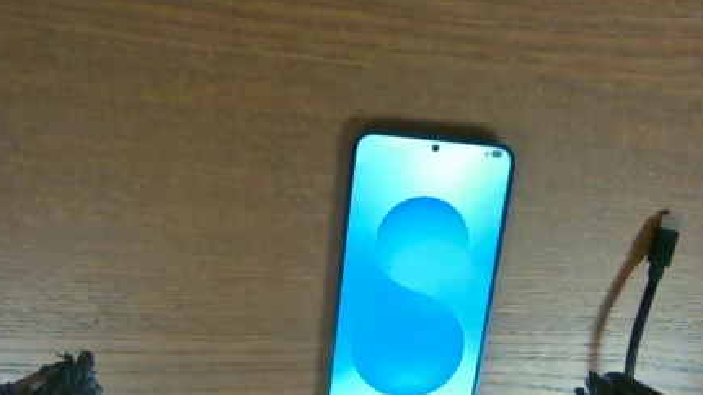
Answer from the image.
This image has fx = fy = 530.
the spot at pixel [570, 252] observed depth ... 10.4 in
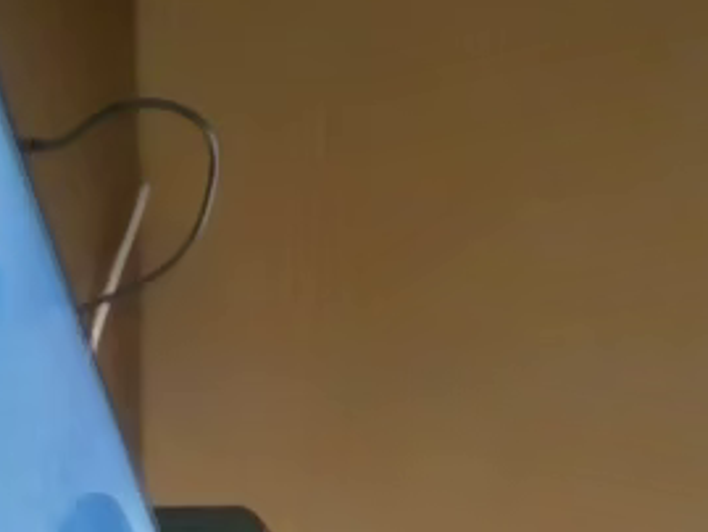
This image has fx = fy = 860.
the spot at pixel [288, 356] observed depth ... 33.8 in
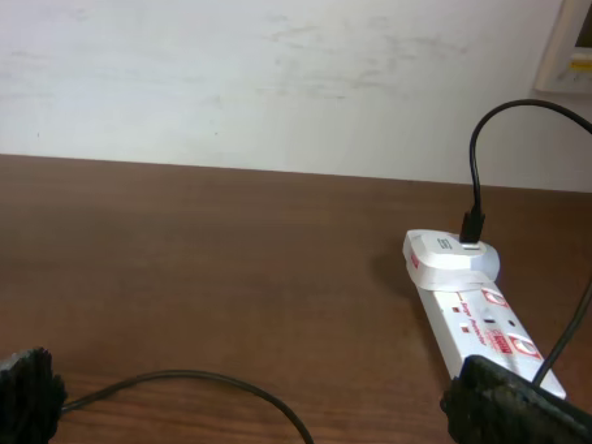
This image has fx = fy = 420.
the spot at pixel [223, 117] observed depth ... 23.0 in
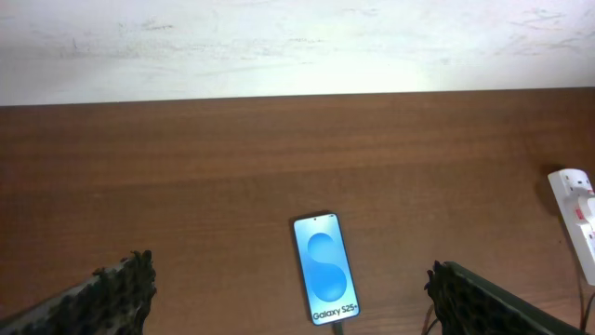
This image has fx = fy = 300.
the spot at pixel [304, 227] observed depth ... 19.0 in
